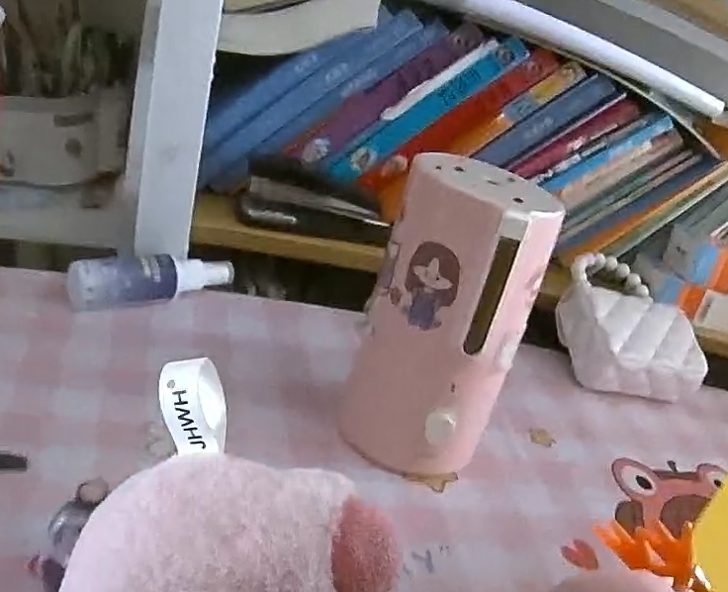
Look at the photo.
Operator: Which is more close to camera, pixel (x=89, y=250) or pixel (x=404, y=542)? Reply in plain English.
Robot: In the depth comparison of pixel (x=89, y=250) and pixel (x=404, y=542), the closer one is pixel (x=404, y=542).
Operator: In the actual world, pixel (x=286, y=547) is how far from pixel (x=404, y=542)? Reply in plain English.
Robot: The real-world distance between pixel (x=286, y=547) and pixel (x=404, y=542) is approximately 248 mm.
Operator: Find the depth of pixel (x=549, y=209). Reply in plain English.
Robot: Pixel (x=549, y=209) lies at roughly 361 mm from the camera.
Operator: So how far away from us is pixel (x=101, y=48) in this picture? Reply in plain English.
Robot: Pixel (x=101, y=48) lies at roughly 655 mm from the camera.
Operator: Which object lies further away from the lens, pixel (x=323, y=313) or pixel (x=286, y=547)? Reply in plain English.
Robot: Out of pixel (x=323, y=313) and pixel (x=286, y=547), the one further from the camera is pixel (x=323, y=313).
